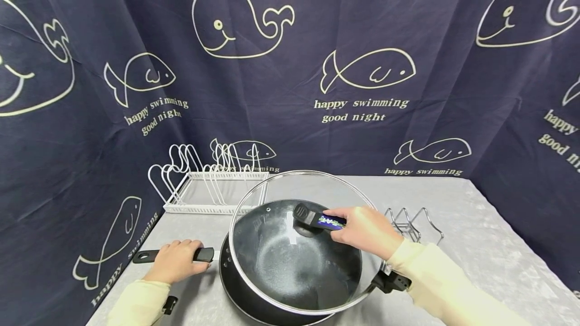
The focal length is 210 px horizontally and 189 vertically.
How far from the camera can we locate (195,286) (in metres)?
0.496

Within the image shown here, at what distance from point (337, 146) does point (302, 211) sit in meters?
0.371

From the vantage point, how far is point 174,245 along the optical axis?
0.441 meters

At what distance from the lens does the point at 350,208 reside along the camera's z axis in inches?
12.91

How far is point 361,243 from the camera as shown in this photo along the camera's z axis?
29.6 cm

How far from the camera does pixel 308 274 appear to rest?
501 mm

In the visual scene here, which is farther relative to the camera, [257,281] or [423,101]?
[423,101]

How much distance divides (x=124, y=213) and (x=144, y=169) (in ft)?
0.498

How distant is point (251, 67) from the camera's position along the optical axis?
53.1cm

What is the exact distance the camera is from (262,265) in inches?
20.71

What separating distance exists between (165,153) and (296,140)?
437 mm

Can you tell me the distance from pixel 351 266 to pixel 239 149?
0.511m

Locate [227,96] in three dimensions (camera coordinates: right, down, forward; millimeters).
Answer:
(-160, -207, 597)

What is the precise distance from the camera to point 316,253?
53.2 centimetres

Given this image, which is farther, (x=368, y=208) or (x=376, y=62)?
(x=376, y=62)

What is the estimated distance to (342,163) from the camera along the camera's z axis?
2.442 feet

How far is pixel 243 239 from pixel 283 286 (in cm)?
21.5

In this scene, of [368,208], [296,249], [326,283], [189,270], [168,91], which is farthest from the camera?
[168,91]

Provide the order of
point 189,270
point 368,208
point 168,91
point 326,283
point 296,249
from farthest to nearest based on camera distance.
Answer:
point 168,91 > point 296,249 > point 326,283 > point 189,270 > point 368,208

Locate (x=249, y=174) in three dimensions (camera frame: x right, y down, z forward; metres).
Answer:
(-0.127, 0.048, 0.768)

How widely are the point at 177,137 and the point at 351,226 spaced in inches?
26.50

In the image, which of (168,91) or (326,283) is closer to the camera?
(326,283)

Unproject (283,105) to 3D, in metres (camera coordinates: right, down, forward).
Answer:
(-0.004, -0.180, 0.602)
